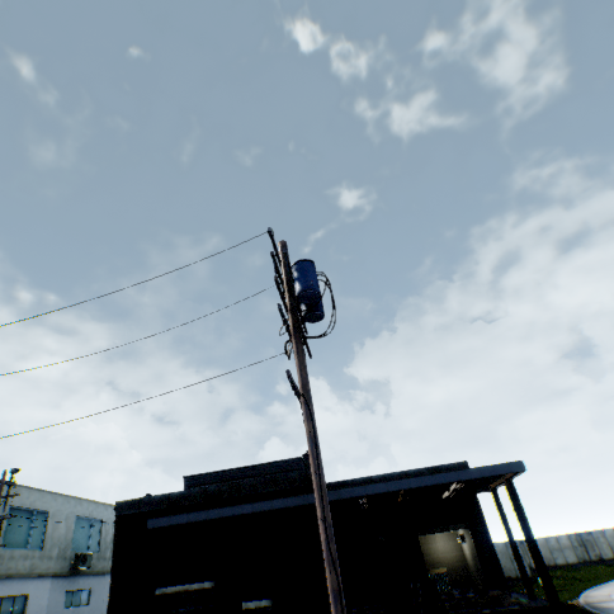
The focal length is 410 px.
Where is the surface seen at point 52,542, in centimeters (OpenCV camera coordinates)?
(-1759, 1644, 2601)

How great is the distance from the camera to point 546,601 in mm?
16499

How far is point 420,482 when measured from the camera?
653 inches

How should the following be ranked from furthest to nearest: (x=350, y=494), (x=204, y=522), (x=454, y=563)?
(x=454, y=563) > (x=204, y=522) > (x=350, y=494)

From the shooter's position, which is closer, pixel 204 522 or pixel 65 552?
pixel 204 522

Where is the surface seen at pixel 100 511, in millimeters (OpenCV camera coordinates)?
(-17178, 17271, 31695)

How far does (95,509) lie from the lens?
3115cm

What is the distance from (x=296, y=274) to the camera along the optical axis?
856 centimetres

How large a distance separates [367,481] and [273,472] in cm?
515

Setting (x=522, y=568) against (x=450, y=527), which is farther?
(x=450, y=527)

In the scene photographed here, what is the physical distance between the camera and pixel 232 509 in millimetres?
16954

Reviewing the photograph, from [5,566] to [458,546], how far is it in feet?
91.3

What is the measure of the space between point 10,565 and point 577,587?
124 feet

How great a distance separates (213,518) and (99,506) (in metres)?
21.2

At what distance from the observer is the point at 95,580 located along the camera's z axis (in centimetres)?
2947

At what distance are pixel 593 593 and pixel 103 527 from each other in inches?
1378

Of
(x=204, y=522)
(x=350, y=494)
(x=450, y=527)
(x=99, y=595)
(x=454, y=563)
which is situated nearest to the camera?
(x=350, y=494)

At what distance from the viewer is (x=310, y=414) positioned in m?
7.41

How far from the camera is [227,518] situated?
18.1 meters

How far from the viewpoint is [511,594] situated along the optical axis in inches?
803

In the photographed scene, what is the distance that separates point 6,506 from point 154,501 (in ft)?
40.0

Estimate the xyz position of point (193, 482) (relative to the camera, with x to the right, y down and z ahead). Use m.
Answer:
(-6.59, 10.29, 22.37)

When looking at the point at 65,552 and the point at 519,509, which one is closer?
the point at 519,509
